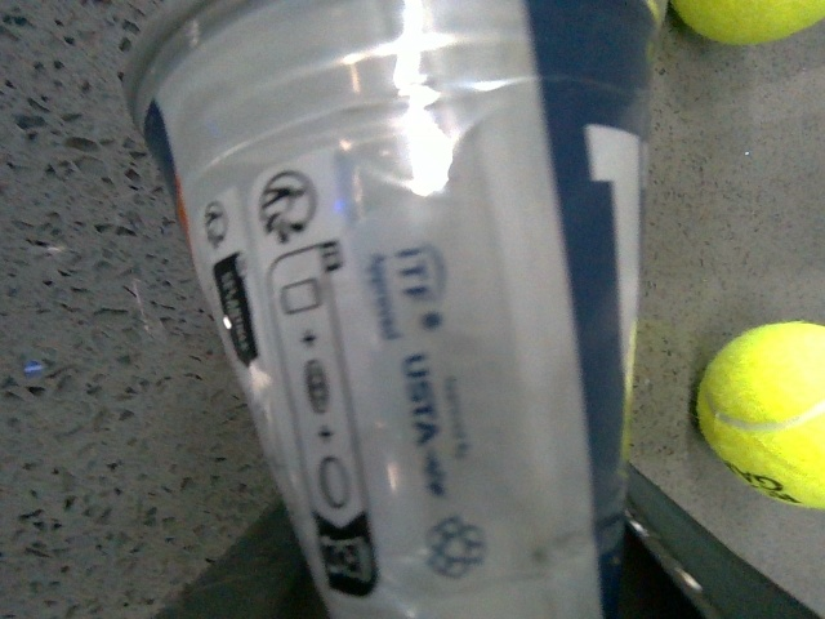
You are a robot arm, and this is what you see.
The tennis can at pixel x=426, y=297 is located 0.054 meters from the end effector's fingertips.
